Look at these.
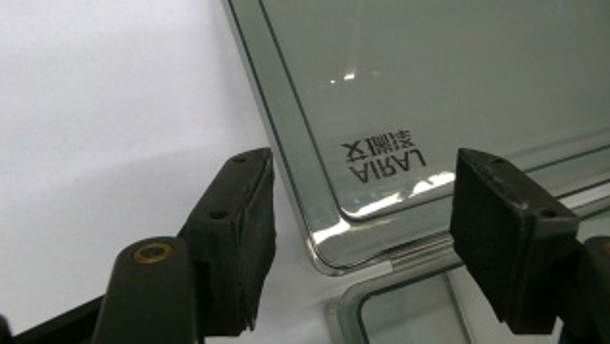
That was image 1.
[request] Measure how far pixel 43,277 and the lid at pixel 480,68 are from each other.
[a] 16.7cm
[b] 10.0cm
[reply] a
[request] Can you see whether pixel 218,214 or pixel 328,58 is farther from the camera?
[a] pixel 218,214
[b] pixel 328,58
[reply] b
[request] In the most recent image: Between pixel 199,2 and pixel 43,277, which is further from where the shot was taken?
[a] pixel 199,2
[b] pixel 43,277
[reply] a
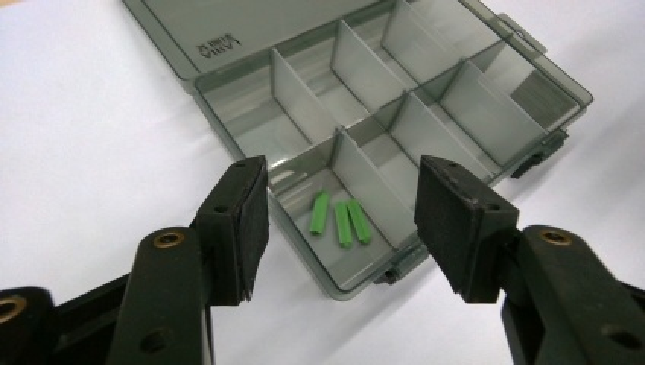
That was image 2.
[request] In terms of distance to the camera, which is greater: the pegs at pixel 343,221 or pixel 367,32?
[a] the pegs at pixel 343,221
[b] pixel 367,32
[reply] b
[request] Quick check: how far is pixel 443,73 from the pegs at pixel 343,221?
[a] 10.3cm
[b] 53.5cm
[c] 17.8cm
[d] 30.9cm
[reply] a
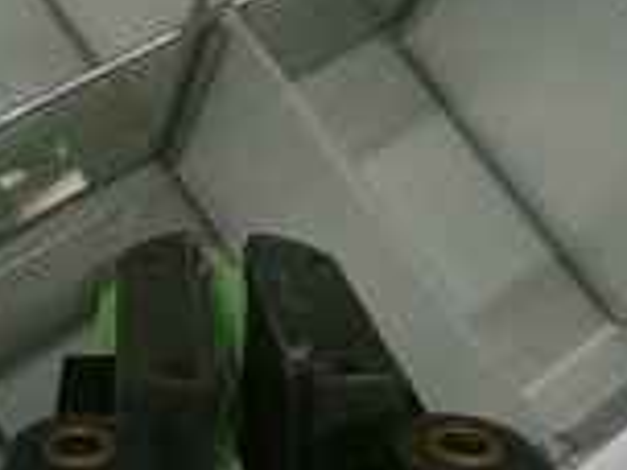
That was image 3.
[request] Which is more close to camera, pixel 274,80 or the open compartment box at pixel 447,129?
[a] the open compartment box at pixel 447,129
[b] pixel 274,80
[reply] b
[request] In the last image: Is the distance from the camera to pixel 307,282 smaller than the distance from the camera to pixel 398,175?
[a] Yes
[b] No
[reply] a
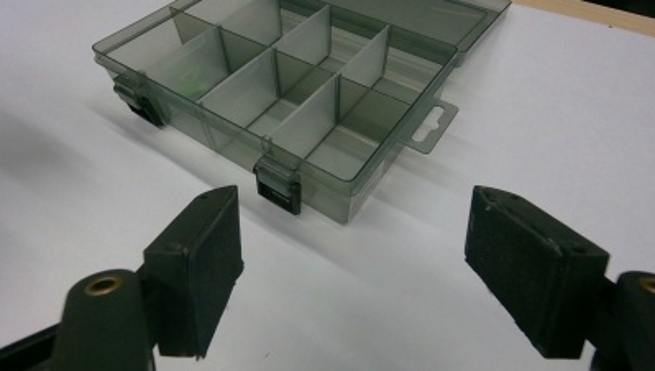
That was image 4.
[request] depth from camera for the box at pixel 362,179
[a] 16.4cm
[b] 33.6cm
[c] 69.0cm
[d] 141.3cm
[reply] a
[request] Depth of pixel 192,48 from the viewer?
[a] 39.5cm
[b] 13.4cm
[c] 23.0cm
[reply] c
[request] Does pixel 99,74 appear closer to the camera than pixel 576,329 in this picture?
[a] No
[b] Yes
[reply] a
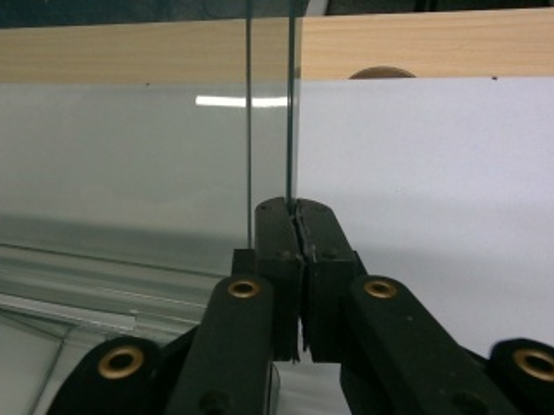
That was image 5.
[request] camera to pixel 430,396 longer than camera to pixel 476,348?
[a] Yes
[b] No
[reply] b
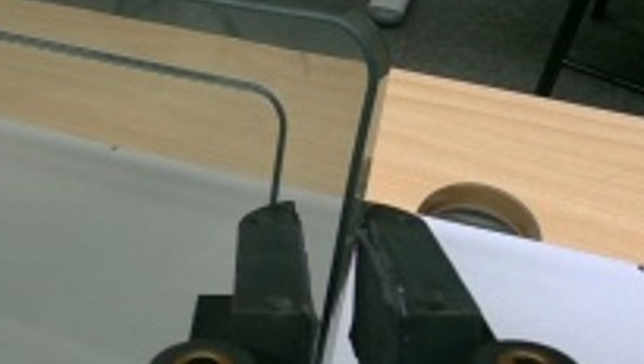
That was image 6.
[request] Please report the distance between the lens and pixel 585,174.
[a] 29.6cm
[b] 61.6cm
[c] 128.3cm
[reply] a
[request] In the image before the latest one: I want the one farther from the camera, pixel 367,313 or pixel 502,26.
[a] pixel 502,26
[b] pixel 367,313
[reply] a
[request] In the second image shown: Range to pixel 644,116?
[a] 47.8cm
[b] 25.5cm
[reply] b
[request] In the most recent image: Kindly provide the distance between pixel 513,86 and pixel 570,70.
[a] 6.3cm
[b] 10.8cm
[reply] b
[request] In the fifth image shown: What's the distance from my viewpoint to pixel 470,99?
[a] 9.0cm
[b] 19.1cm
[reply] b
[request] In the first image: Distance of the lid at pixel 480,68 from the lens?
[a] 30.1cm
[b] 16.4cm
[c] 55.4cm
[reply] b
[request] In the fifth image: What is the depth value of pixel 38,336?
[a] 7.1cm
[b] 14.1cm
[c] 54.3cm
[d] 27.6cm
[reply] b
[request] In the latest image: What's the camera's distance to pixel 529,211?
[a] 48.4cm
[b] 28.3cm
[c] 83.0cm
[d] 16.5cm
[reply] b
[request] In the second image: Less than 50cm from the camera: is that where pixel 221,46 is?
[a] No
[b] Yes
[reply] b
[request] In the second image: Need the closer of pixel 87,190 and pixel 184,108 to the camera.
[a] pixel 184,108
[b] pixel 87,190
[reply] b
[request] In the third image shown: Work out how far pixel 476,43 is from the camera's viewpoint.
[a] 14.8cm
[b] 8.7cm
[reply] a
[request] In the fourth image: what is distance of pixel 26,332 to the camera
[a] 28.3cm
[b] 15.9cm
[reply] b
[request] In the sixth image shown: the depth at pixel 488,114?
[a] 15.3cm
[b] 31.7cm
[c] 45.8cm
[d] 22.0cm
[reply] b
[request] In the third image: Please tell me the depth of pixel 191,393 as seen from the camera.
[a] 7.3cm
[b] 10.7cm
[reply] a
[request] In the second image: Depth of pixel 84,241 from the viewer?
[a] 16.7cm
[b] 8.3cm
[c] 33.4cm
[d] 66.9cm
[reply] a
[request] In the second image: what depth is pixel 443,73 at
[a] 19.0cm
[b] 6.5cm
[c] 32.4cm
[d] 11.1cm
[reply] a
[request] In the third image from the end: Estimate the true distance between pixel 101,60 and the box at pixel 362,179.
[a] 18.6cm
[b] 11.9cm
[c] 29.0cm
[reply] a
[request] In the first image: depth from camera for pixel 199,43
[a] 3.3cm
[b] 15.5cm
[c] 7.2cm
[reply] b
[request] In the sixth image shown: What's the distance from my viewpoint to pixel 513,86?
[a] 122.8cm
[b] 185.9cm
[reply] a
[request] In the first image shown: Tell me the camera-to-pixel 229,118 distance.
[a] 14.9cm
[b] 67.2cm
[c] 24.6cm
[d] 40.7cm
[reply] a
